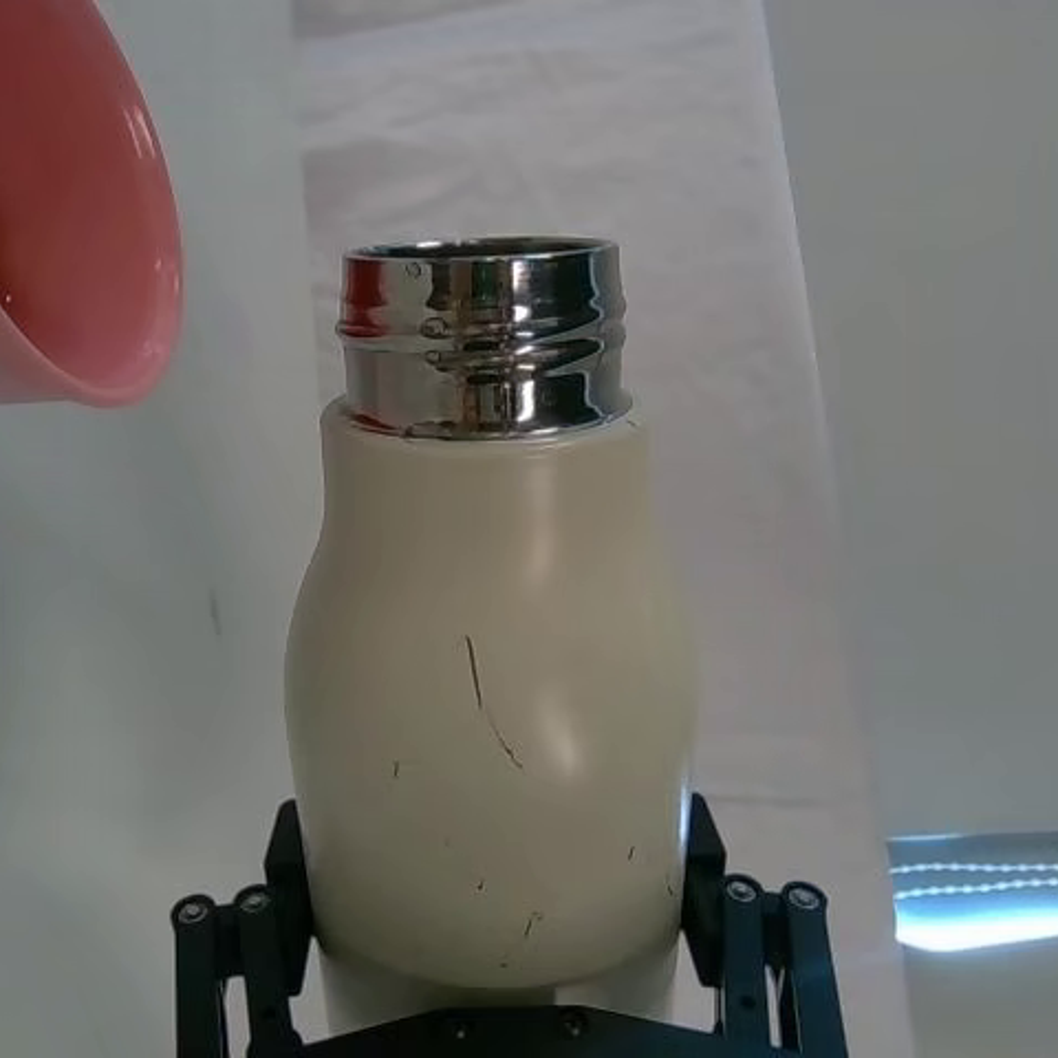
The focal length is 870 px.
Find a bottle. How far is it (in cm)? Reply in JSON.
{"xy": [492, 704], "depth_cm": 12.2}
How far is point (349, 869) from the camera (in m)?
0.141
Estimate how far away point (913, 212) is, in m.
0.632
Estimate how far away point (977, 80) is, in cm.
61.5
